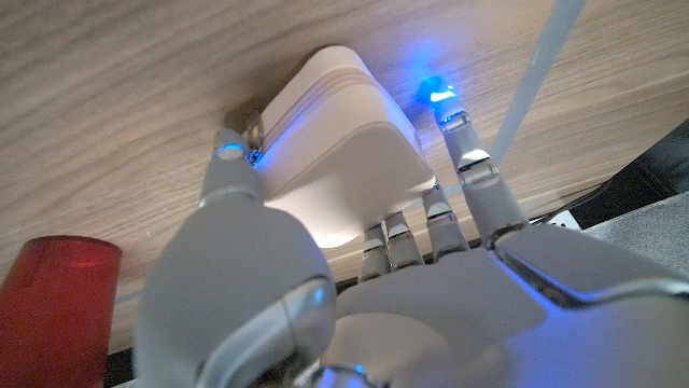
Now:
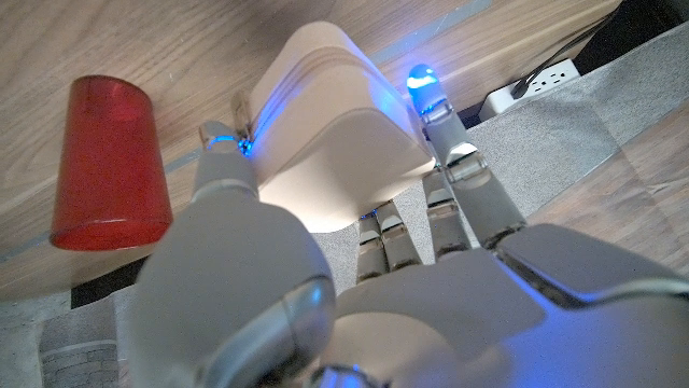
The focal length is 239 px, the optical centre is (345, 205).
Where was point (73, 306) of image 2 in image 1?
out of view
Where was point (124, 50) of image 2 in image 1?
[95, 217]
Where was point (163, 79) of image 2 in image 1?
[138, 235]
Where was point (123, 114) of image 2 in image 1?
[72, 286]
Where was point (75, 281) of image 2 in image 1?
out of view
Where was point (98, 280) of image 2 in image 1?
out of view
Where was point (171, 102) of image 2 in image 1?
[145, 250]
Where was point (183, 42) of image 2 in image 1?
[166, 210]
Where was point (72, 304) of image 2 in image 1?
out of view
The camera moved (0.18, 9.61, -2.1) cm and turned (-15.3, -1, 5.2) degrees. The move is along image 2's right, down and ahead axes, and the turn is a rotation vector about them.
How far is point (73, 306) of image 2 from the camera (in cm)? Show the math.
Match in image 1: out of view, so can't triangulate
Depth: about 72.3 cm
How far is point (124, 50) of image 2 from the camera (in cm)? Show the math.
Match in image 1: (95, 217)
Lens distortion: small, but non-square pixels can throw off triangulation
Depth: about 19.8 cm
